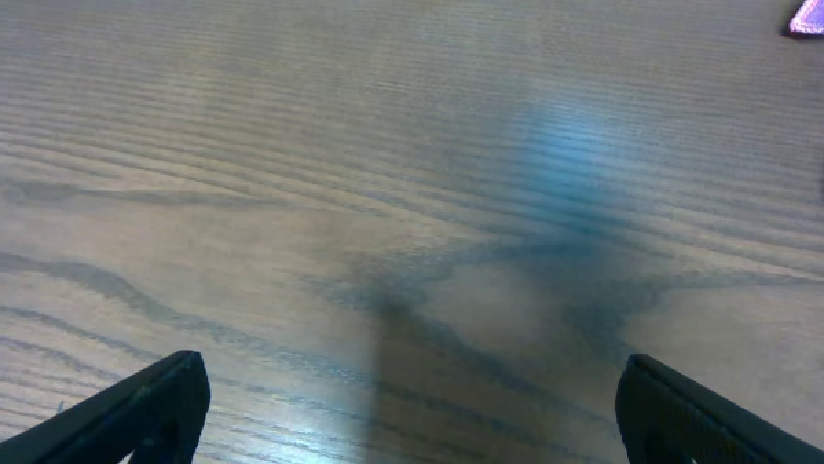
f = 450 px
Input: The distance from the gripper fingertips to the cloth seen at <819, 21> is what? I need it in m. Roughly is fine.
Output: 0.31 m
